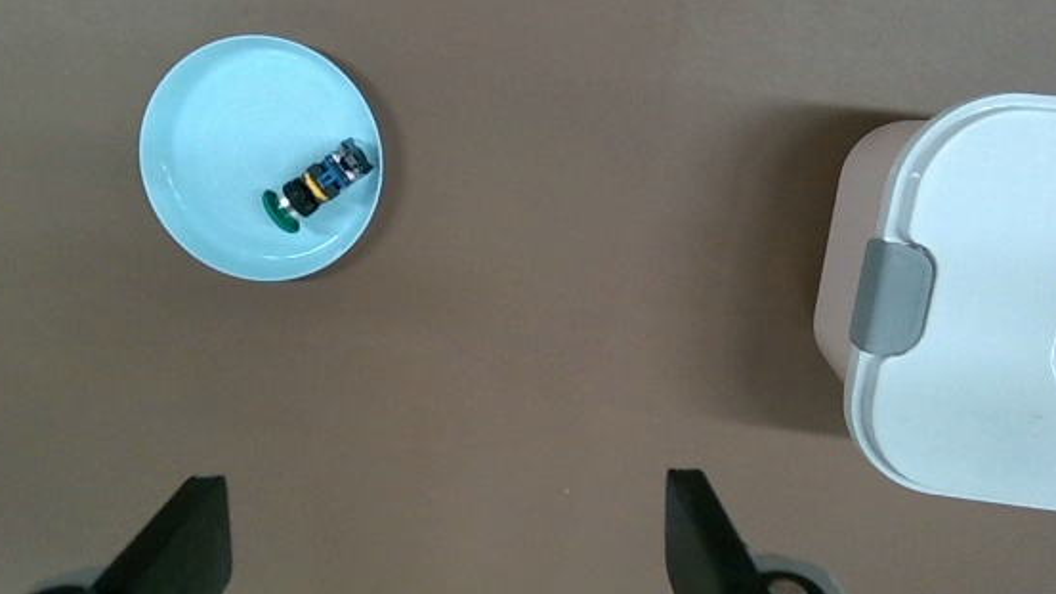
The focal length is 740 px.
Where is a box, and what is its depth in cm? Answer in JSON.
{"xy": [990, 310], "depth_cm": 40.6}
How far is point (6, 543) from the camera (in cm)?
64.1
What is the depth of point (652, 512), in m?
0.606
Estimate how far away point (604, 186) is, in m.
0.561
